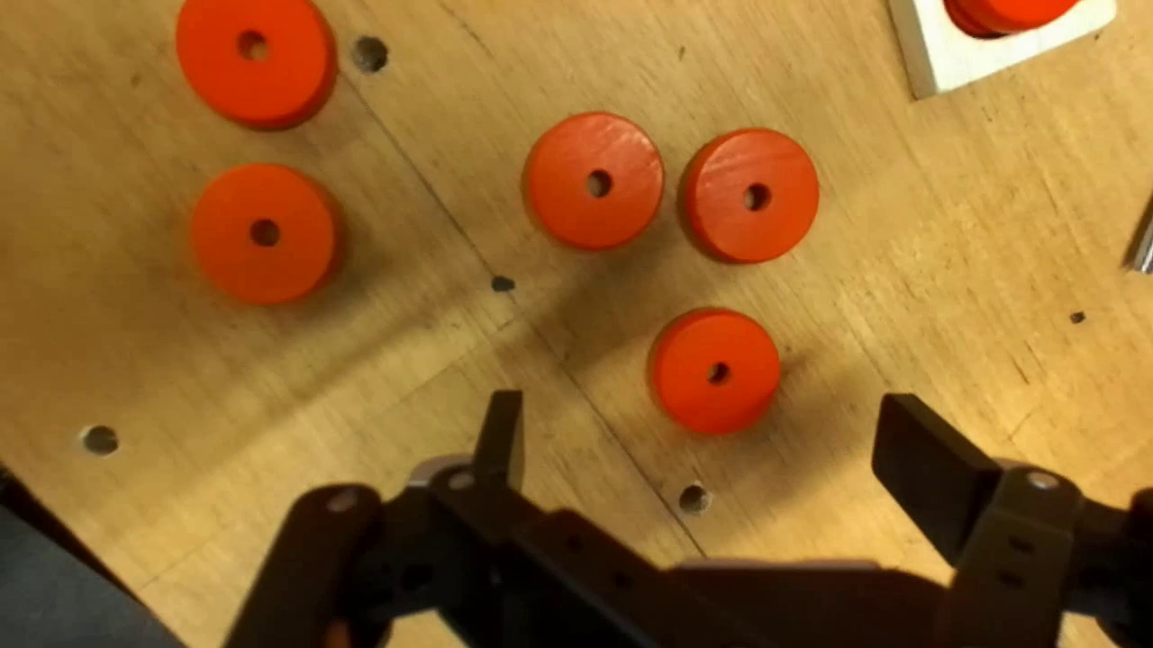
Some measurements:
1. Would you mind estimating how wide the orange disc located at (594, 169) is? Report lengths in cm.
about 3.7 cm
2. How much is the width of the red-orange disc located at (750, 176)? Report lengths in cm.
about 3.7 cm
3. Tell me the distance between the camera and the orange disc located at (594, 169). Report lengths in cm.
about 17.4 cm
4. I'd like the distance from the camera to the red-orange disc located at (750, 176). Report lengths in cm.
about 17.9 cm
